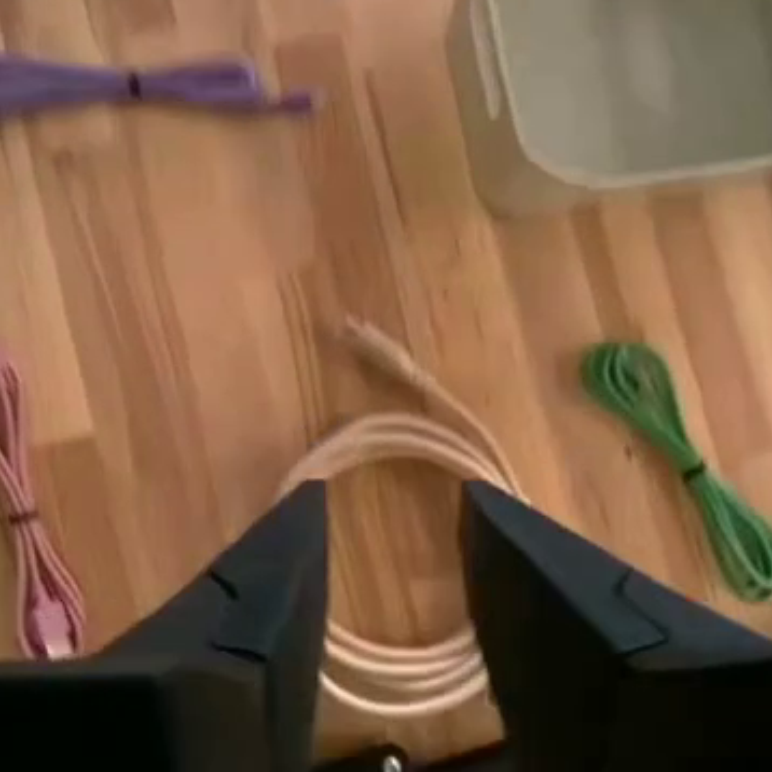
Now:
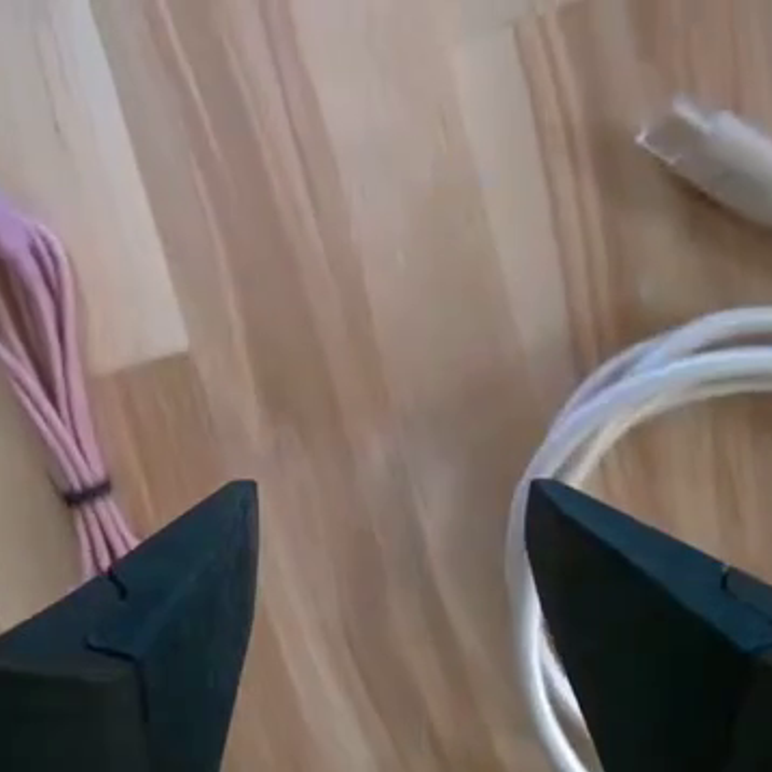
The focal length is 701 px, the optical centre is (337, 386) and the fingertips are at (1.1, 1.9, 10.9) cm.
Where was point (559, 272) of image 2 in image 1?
[299, 397]
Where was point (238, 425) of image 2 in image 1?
[119, 478]
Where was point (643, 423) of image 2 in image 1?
[342, 473]
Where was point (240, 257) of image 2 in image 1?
[127, 383]
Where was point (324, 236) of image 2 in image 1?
[176, 372]
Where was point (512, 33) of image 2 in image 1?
[274, 278]
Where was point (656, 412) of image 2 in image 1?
[346, 466]
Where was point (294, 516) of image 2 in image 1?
[150, 531]
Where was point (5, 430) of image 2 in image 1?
out of view
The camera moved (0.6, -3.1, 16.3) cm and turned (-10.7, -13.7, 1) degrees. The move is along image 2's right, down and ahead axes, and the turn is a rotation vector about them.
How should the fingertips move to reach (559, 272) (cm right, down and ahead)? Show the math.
In image 1: (299, 397)
Lens distortion: small
With the camera's turn undone = (299, 397) rotated by (10.7, 13.7, -1) degrees = (468, 263)
Parallax in x = 468 - 559 = -91 px
Pixels from centre = 468 - 337 = 131 px
Depth = (focal length * move right - pixels from centre * move ahead) / parallax = (701 * 0.6 - 131 * 16.3) / (-91) = (420.6 - 2135.3) / (-91) = -1714.7 / (-91) = 18.8 cm
Right of the camera = (x - centre x) * depth / focal length = (559 - 337) * 18.8 / 701 = 6.0 cm
Down from the camera = (y - centre y) * depth / focal length = (272 - 386) * 18.8 / 701 = -3.1 cm
From the fingertips = (right, down, depth) - fingertips = (6.0, -3.1, 18.8) - (1.1, 1.9, 10.9) = (4.9, -5.0, 7.9) cm
Between the fingers? no
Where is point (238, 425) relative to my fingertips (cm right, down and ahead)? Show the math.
In image 1: (119, 478)
Lens distortion: small
With the camera's turn undone = (119, 478) rotated by (10.7, 13.7, -1) degrees = (295, 347)
Parallax in y = 347 - 425 = -78 px
Pixels from centre = 347 - 386 = -39 px
Depth = (focal length * move down - pixels from centre * move ahead) / parallax = (701 * (-3.1) - (-39) * 16.3) / (-78) = (-2173.1 - (-635.7)) / (-78) = -1537.4 / (-78) = 19.7 cm
Right of the camera = (x - centre x) * depth / focal length = (238 - 337) * 19.7 / 701 = -2.8 cm
Down from the camera = (y - centre y) * depth / focal length = (425 - 386) * 19.7 / 701 = 1.1 cm
From the fingertips = (right, down, depth) - fingertips = (-2.8, 1.1, 19.7) - (1.1, 1.9, 10.9) = (-3.9, -0.8, 8.8) cm
Between the fingers? no
